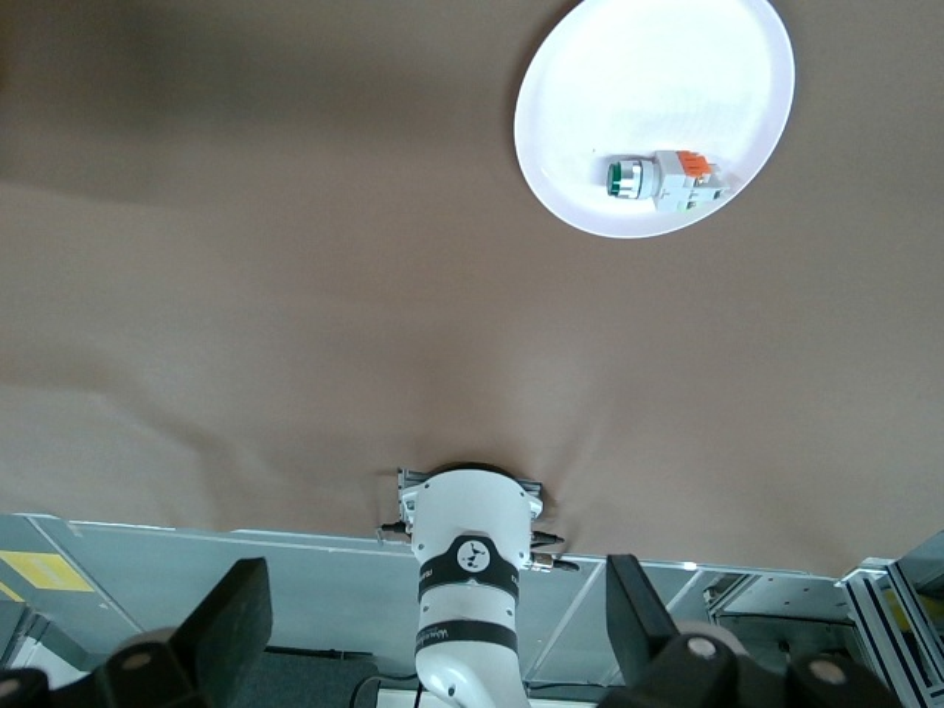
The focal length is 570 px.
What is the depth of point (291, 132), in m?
0.42
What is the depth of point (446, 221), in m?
0.47
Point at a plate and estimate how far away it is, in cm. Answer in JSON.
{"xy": [634, 77], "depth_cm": 38.2}
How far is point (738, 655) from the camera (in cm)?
10.3
